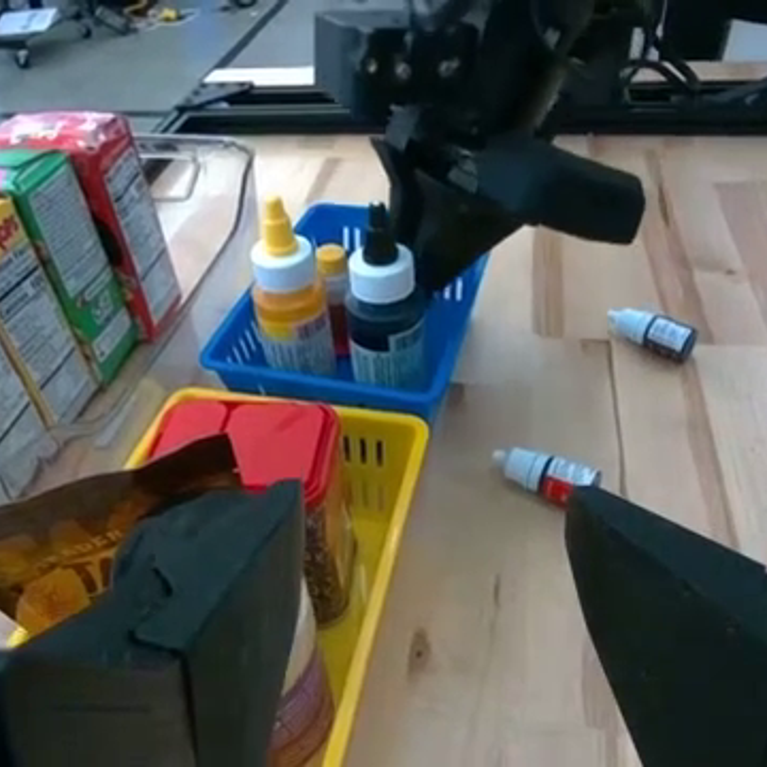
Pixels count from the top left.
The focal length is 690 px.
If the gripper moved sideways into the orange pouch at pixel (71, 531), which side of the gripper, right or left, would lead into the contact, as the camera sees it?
left

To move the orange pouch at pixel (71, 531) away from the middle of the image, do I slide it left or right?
left

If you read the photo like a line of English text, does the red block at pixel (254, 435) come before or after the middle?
before

